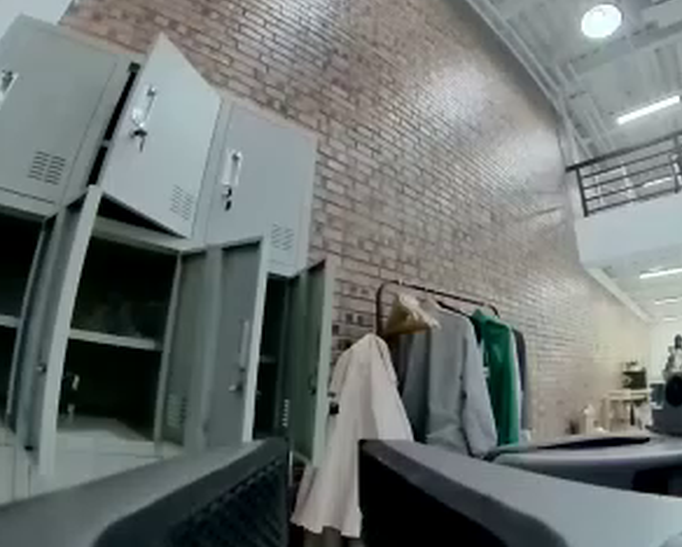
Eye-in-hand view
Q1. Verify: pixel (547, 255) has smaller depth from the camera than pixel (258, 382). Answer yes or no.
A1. No.

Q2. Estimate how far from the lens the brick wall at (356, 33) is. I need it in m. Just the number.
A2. 2.10

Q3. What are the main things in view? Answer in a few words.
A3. Metal lockers, brick wall, clothes rack, hanging garments, railing, ceiling lights

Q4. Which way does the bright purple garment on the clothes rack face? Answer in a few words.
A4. No garment there is purple; the bright one is green.

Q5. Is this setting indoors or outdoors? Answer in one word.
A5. Indoors

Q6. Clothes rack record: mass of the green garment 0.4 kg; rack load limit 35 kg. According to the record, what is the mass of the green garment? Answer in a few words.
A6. 0.4 kg

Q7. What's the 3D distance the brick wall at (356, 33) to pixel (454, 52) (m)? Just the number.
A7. 1.51

